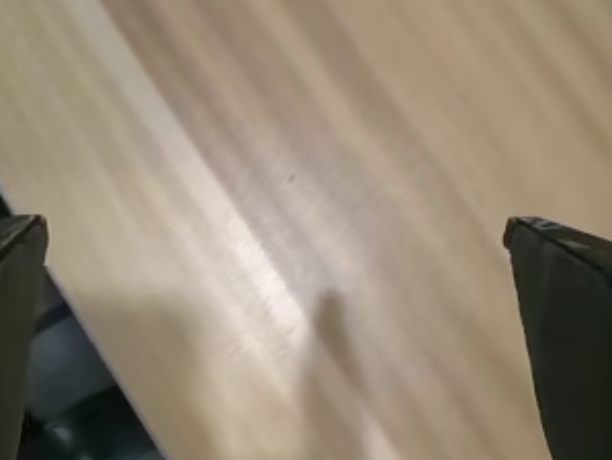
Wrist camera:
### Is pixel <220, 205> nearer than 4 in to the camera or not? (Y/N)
N

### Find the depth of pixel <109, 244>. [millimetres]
222 mm

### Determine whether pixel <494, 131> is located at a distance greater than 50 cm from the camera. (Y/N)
N

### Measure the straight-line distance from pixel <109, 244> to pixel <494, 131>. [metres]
0.116 m

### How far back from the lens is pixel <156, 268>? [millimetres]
224 mm

